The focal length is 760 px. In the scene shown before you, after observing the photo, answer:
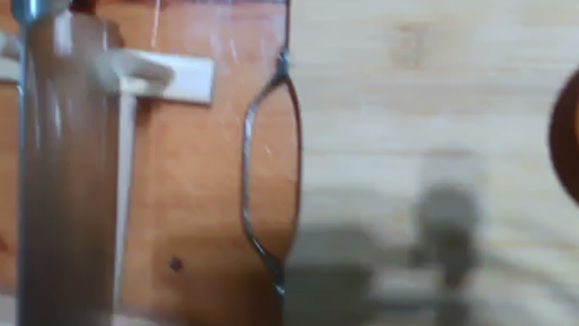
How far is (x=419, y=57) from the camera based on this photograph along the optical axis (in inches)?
13.64

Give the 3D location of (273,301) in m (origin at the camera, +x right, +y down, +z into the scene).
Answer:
(-0.008, 0.067, 0.364)

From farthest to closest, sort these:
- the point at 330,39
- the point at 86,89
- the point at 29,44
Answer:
the point at 330,39 → the point at 86,89 → the point at 29,44

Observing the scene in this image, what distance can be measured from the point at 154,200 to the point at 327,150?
8.7 cm

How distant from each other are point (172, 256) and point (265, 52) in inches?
4.21

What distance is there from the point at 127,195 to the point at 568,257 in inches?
7.89

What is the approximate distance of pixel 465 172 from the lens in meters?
0.348

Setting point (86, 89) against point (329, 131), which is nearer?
point (86, 89)

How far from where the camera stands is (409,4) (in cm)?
34.6

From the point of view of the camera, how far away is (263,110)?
362 millimetres

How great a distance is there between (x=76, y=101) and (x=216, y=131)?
0.283 feet

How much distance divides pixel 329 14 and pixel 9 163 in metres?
0.168

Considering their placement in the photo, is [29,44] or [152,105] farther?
[152,105]

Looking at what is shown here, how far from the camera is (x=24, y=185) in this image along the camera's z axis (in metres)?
0.252

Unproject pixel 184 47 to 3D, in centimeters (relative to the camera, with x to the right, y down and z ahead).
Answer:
(-5.0, -5.5, 36.1)

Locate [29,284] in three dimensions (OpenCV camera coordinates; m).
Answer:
(-0.092, 0.043, 0.261)

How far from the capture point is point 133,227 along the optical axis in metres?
0.361

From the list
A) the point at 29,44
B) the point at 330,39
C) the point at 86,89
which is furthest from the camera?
the point at 330,39

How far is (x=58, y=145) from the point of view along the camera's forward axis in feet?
0.905

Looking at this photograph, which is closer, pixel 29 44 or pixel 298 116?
pixel 29 44

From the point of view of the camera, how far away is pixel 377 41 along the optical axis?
0.346 meters

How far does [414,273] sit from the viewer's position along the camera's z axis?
349 millimetres

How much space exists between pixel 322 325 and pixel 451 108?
0.372 ft
